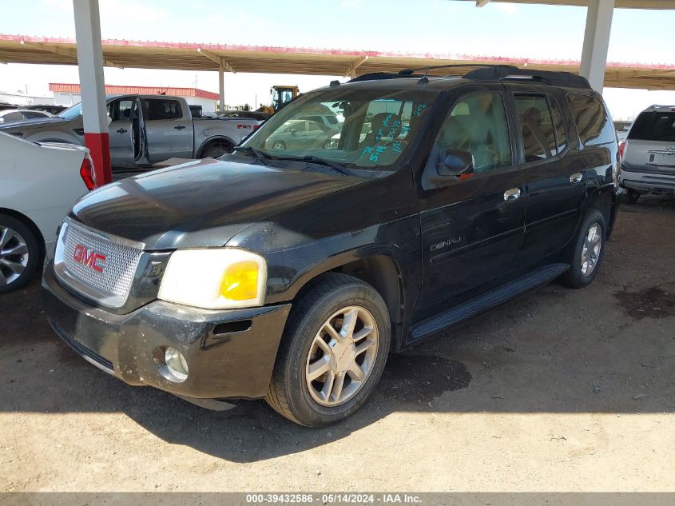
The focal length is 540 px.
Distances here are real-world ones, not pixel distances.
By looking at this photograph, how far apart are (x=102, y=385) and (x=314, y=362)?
1.43 m

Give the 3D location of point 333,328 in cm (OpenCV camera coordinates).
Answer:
(-2, 40, 284)

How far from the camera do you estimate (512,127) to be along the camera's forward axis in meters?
3.95

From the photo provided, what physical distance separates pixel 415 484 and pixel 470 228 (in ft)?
5.37

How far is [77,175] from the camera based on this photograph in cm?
502

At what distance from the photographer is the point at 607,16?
29.8 ft

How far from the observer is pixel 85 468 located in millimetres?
2604

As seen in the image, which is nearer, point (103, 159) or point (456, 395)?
point (456, 395)

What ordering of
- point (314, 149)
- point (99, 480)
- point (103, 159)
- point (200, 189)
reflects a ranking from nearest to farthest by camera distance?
point (99, 480) < point (200, 189) < point (314, 149) < point (103, 159)

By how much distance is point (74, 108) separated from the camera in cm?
1123

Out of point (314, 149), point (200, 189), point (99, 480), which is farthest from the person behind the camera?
point (314, 149)

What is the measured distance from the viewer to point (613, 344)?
416 cm

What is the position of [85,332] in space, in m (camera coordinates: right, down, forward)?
(-1.27, 0.40, 2.71)

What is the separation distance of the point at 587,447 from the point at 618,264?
13.2 ft

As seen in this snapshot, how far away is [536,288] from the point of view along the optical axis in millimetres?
4402

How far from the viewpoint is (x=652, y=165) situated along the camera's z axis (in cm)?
952

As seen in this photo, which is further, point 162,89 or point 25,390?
point 162,89

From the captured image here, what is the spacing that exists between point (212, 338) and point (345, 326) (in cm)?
77

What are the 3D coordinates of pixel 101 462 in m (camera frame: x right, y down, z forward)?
(-1.16, 1.03, 2.65)

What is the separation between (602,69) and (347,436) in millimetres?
8750

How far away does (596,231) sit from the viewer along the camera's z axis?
5254 millimetres

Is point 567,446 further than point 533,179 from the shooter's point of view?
No

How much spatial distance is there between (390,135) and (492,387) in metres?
1.74
